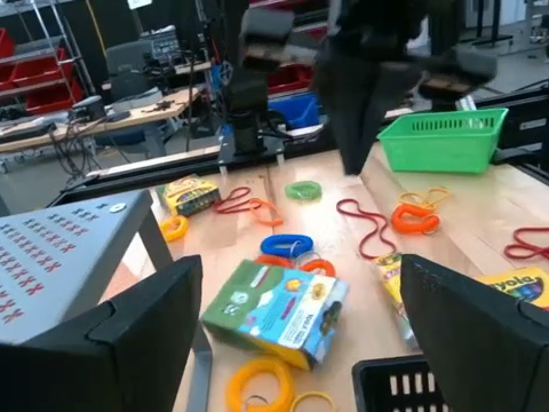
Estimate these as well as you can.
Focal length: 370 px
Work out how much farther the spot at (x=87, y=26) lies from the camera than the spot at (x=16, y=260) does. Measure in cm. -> 368.2
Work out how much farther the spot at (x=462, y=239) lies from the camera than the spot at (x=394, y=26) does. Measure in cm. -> 13.2
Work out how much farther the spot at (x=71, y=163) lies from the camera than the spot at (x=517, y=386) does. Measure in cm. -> 184.5
